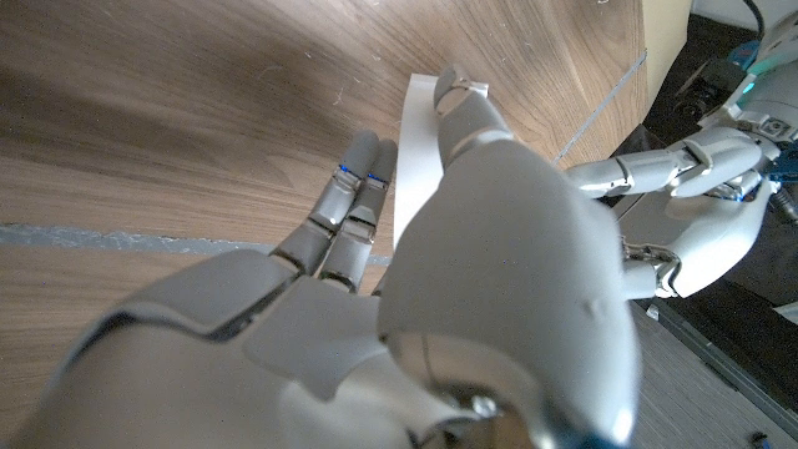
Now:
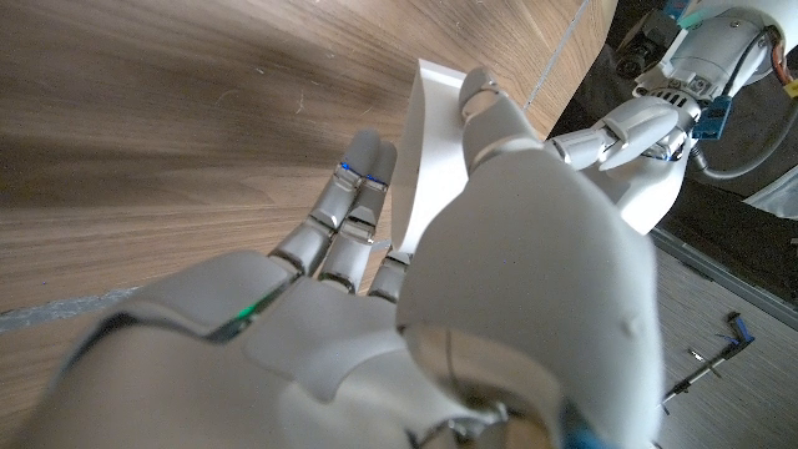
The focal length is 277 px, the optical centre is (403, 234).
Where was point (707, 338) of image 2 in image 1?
out of view
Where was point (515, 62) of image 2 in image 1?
[553, 112]
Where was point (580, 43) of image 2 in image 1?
[620, 109]
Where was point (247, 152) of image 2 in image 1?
[278, 130]
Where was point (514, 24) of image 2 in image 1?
[558, 74]
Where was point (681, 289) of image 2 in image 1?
[701, 393]
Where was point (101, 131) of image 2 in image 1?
[148, 72]
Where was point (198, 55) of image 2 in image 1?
[254, 25]
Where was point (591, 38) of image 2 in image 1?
[632, 108]
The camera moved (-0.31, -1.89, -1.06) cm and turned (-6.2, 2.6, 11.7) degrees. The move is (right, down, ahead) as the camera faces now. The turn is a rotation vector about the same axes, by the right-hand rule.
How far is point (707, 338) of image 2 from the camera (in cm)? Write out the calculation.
Same point in image 1: out of view, so can't triangulate
Estimated depth ≈ 161.3 cm
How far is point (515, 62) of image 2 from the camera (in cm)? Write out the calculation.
Same point in image 1: (553, 112)
Lens distortion: small, but non-square pixels can throw off triangulation
Estimated depth ≈ 43.2 cm
